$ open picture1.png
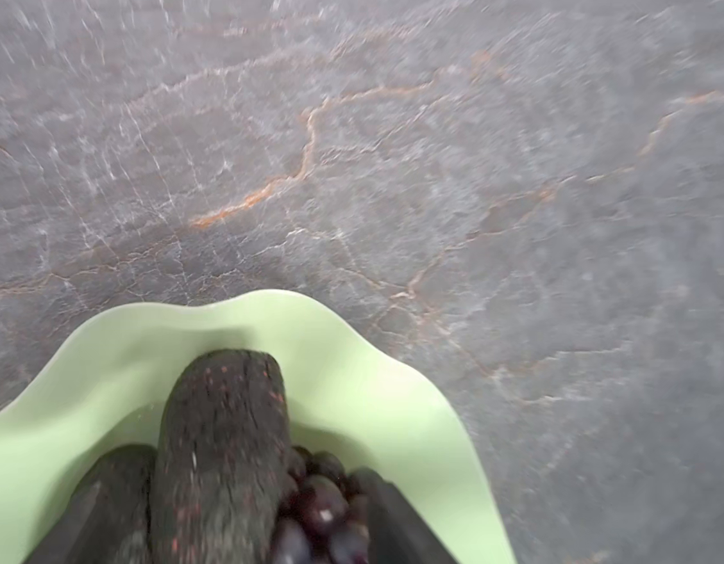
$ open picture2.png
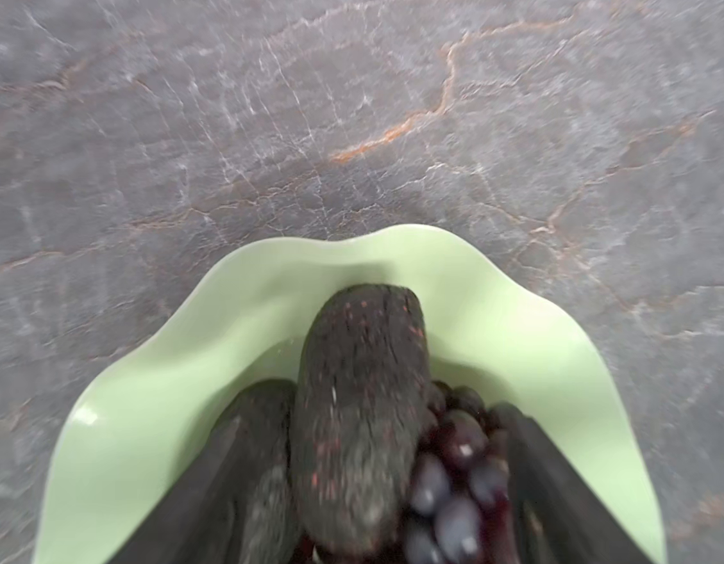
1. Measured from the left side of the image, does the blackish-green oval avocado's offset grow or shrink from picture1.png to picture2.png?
Grow.
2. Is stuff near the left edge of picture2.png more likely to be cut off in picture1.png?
Yes.
